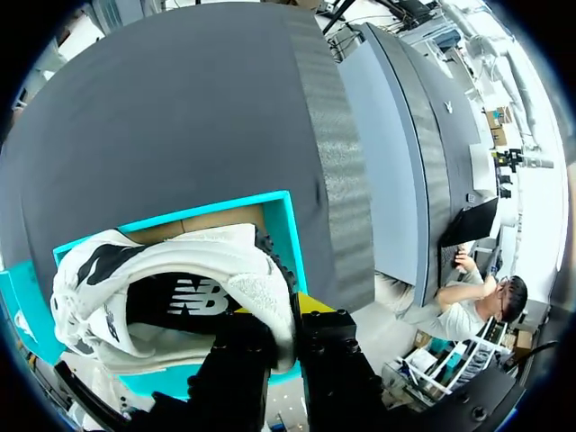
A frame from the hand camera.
The surface at x=418, y=112 is farther from the camera than the surface at x=178, y=126 by 219 mm.
The surface at x=361, y=245 is farther from the camera than the surface at x=318, y=106 by 65 mm.
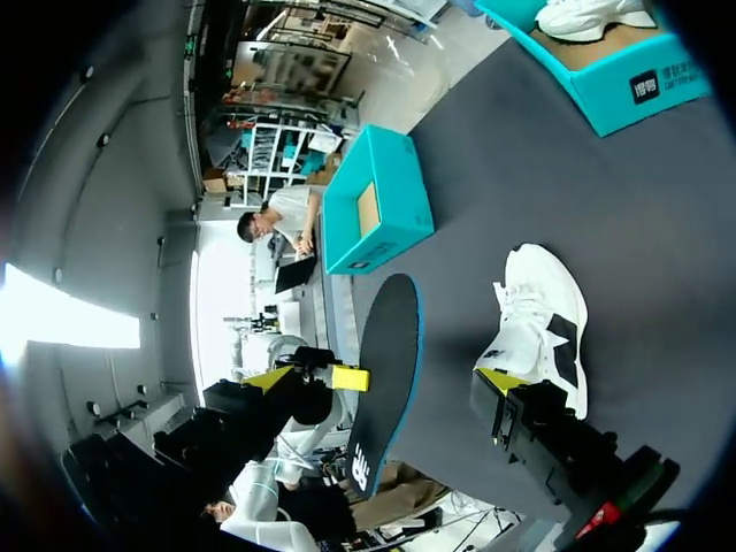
The surface at x=349, y=200 is farther from the camera than the surface at x=360, y=452 by 638 mm.
The surface at x=347, y=83 is farther from the camera than the surface at x=311, y=352 by 2939 mm.
